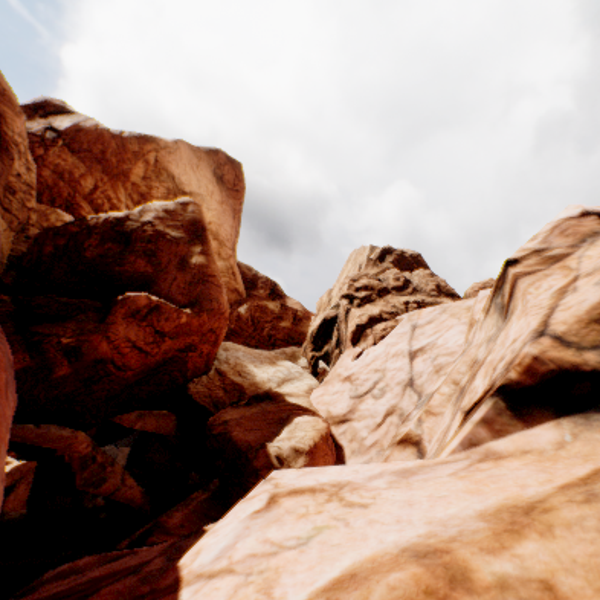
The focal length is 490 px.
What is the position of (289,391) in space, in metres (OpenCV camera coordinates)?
(-0.55, 5.49, 28.33)

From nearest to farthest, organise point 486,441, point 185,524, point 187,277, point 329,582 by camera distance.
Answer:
point 329,582 < point 486,441 < point 185,524 < point 187,277

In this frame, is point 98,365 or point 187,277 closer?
point 98,365

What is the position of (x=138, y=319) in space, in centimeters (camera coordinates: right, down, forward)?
(-734, 109, 2336)

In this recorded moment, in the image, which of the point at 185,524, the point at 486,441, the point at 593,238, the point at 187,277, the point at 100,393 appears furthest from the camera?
the point at 187,277

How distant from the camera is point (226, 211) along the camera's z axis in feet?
153

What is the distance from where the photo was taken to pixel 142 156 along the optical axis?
131 feet

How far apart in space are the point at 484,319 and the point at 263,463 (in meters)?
14.5

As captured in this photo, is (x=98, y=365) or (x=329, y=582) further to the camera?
(x=98, y=365)

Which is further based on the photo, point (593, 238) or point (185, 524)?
point (185, 524)

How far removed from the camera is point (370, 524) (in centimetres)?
505

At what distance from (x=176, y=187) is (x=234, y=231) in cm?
792

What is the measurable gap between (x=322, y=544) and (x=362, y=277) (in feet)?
97.9

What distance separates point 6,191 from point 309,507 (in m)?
29.2

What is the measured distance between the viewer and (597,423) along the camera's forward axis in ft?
18.7

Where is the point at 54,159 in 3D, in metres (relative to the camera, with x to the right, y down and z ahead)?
(-17.56, -9.76, 39.09)

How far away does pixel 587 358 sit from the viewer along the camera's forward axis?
20.4 ft

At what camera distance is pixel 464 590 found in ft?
12.5

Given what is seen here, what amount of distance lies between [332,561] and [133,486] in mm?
23813

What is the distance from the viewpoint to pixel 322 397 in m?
26.6

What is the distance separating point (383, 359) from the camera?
25889 millimetres

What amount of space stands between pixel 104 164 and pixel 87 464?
945 inches

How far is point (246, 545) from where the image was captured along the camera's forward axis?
526 centimetres
